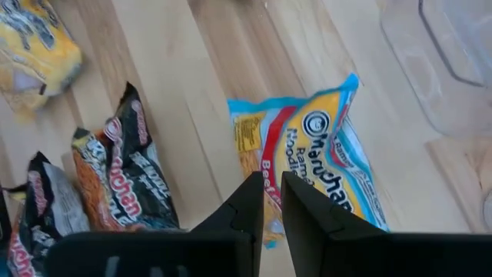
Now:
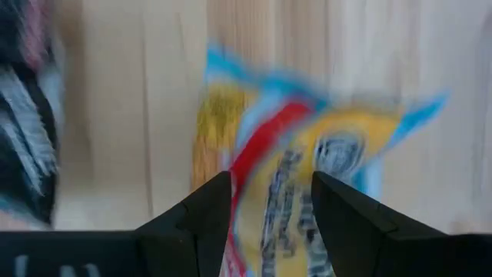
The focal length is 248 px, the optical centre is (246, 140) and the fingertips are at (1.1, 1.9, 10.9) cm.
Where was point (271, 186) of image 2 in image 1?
[287, 150]
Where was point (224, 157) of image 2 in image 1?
[258, 151]
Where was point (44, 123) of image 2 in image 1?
[156, 170]
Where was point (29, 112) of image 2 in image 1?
[148, 166]
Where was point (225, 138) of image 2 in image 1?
[255, 141]
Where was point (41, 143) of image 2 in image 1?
[158, 180]
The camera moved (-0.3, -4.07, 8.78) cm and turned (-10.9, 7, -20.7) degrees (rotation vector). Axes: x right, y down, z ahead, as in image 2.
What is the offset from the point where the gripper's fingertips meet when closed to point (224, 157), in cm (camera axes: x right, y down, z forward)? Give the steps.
In image 1: (258, 151)
Lens distortion: small
Corrected for the turn = (258, 151) rotated by (10.9, -7, 20.7) degrees = (232, 103)
Disparity in y = 103 - 157 = -54 px
Pixels from centre = 103 - 140 = -37 px
Depth = (focal length × move down - pixels from centre × move ahead) / disparity = (248 × (-4.07) - (-37) × 8.78) / (-54) = (-1009.36 - (-324.86)) / (-54) = -684.5 / (-54) = 12.7 cm
Right of the camera = (x - centre x) × depth / focal length = (224 - 246) × 12.7 / 248 = -1.1 cm
Down from the camera = (y - centre y) × depth / focal length = (157 - 140) × 12.7 / 248 = 0.9 cm
Offset = (right, down, depth) - fingertips = (-1.1, 0.9, 12.7) - (1.1, 1.9, 10.9) = (-2.2, -1.0, 1.8) cm
Between the fingers? no
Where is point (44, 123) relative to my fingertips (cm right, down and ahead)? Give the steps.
In image 1: (156, 170)
Lens distortion: small
Corrected for the turn = (156, 170) rotated by (10.9, -7, 20.7) degrees = (123, 82)
Disparity in x = 123 - 44 = 79 px
Pixels from centre = 123 - 246 = -123 px
Depth = (focal length × move right - pixels from centre × move ahead) / disparity = (248 × (-0.3) - (-123) × 8.78) / 79 = (-74.4 - (-1079.94)) / 79 = 1005.54 / 79 = 12.7 cm
Right of the camera ≈ -10.5 cm
Down from the camera ≈ -0.9 cm
Offset = (right, down, depth) - fingertips = (-10.5, -0.9, 12.7) - (1.1, 1.9, 10.9) = (-11.6, -2.8, 1.8) cm
Between the fingers? no
